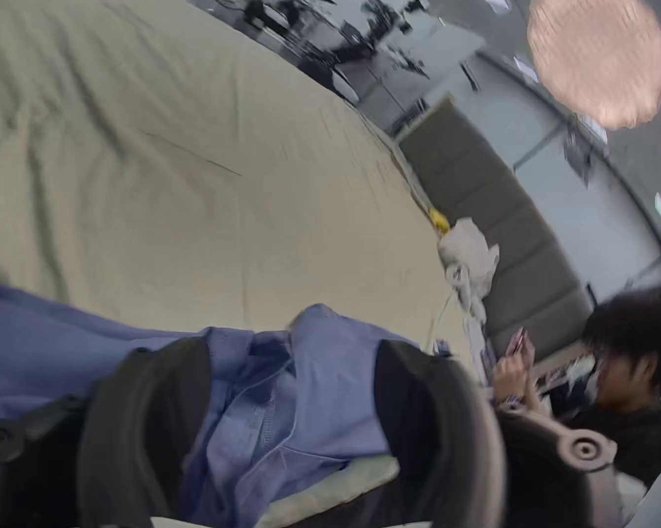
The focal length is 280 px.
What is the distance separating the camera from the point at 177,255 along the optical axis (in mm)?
208

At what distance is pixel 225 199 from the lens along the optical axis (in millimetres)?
281

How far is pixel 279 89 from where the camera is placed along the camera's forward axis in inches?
22.32

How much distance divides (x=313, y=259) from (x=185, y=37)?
0.48 m

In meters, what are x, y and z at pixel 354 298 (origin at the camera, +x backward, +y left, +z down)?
(-0.396, -0.034, 0.049)

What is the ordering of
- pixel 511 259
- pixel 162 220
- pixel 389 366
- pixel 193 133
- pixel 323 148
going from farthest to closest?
pixel 511 259 > pixel 323 148 > pixel 193 133 > pixel 162 220 > pixel 389 366

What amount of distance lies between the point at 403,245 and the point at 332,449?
1.766ft

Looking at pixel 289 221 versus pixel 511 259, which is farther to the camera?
pixel 511 259

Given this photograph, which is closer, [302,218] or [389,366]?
[389,366]

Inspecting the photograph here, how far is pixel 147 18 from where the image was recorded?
28.9 centimetres

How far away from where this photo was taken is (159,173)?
22.2cm

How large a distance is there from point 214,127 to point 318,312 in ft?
0.90

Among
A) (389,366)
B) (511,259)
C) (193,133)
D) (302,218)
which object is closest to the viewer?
(389,366)

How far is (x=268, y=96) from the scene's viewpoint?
498 millimetres

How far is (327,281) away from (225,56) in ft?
1.65

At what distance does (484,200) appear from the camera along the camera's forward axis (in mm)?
1006

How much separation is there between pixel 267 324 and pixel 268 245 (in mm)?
94

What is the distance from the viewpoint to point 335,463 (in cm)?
23.5

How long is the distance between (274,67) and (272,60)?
0.05 m

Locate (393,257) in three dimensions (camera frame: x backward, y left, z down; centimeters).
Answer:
(-58.9, -13.3, -1.1)

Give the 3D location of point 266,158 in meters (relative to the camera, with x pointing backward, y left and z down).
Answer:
(-0.385, 0.093, -0.156)

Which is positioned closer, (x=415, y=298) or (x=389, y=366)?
(x=389, y=366)

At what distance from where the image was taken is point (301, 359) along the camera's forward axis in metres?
0.26
